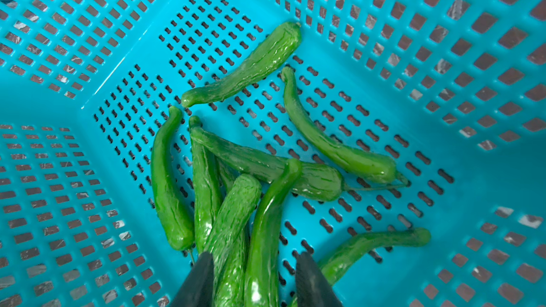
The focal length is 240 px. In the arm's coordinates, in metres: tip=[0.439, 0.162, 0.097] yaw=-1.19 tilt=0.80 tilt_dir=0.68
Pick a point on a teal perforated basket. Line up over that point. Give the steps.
Teal perforated basket: at (9, 95)
Spot straight below the gripper: (281, 242)
Offset right in the image ~ -0.218 m
Offset up in the image ~ 0.100 m
Image right, in the arm's axes = (cos(yaw), sin(yaw)) = (cos(-1.19), sin(-1.19)) = (0.372, -0.928)
Image up, in the arm's axes = (-sin(yaw), cos(yaw)) = (0.928, 0.372)
Move = offset right * image right + offset up * image up = -0.218 * (0.372, -0.928) + 0.100 * (0.928, 0.372) = (0.012, 0.240) m
Goal = tip + move = (0.439, 0.162) + (0.012, 0.240) = (0.451, 0.402) m
Length of the move = sqrt(0.012**2 + 0.240**2) = 0.240 m
Lined up before the move (within 0.02 m)? 0.240 >= 0.02, so no
